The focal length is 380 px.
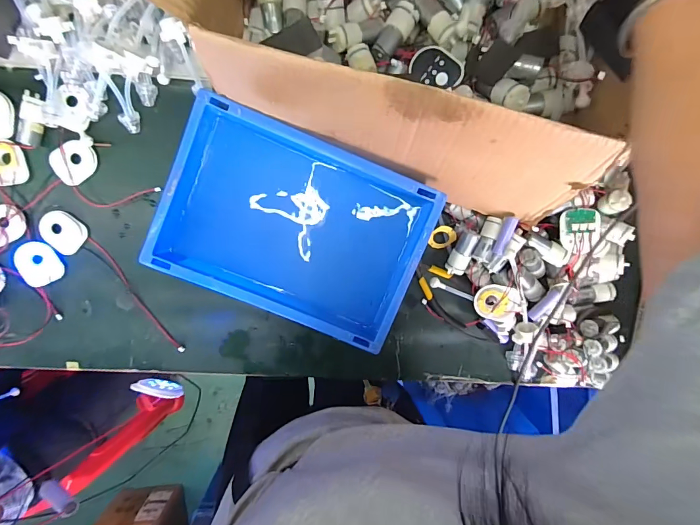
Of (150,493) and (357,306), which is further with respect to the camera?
(150,493)

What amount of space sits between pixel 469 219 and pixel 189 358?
44.8 centimetres

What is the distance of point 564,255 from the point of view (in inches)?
19.81

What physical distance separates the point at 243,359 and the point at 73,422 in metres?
0.583

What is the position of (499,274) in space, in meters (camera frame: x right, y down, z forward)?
(0.211, 0.017, 0.532)

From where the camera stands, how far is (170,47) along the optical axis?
1.566 feet

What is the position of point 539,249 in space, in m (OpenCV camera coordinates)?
(0.256, -0.017, 0.508)

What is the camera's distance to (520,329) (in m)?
0.536

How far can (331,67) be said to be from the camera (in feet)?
1.106

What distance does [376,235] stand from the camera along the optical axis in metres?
0.510

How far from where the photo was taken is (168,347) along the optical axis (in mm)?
551

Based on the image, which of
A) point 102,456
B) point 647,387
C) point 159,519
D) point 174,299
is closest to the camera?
point 647,387

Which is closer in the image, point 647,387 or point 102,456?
point 647,387

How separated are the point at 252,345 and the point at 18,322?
0.334 m

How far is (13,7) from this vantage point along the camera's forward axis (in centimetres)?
44.9

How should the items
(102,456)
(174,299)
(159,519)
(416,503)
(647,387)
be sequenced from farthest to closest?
1. (159,519)
2. (102,456)
3. (174,299)
4. (416,503)
5. (647,387)

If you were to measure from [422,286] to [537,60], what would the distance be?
30.3 cm

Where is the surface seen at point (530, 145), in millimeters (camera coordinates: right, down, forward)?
(171, -111, 356)

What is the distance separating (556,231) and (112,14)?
623mm

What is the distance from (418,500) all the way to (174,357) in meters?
0.449

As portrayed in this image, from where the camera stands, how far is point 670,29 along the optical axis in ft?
0.794

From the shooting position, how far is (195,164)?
46.5cm

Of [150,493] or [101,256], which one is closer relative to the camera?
[101,256]
